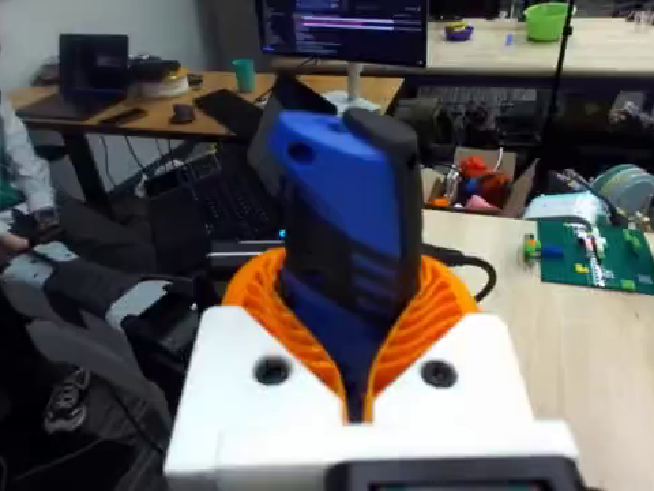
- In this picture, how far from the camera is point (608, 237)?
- around 77.6 centimeters
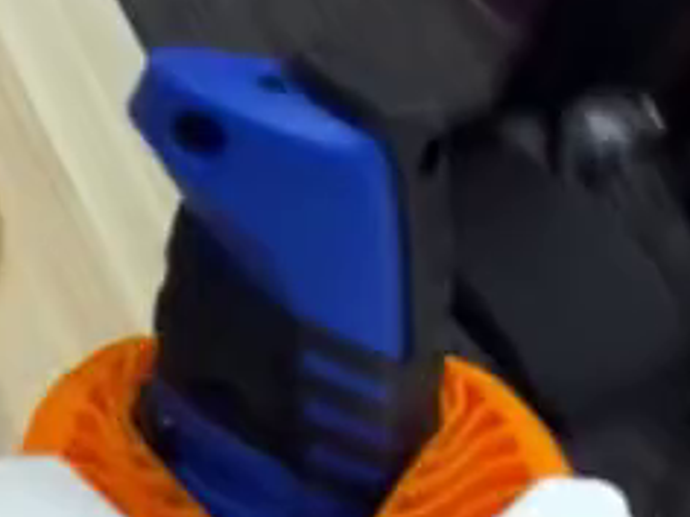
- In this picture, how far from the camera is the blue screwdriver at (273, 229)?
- around 15.8 centimeters
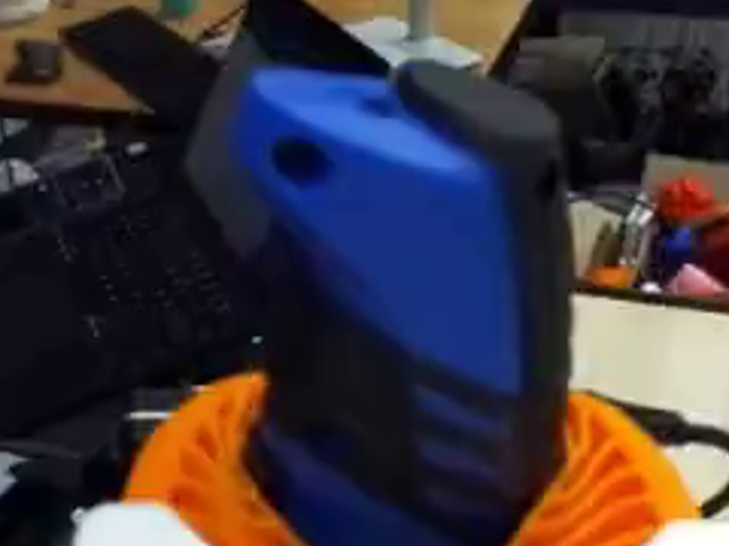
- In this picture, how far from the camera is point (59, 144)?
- around 321.5 centimeters
